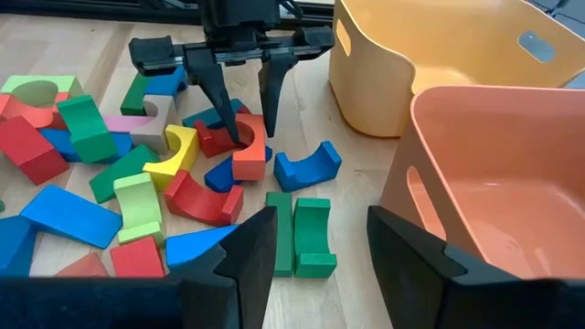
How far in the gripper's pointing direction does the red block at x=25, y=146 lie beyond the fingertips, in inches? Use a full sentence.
In the gripper's forward direction, the gap from the tips to the red block at x=25, y=146 measures 5.8 in.
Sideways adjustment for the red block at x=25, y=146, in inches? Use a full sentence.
For the fingers to line up with the red block at x=25, y=146, the hand should shift 9.7 in left.
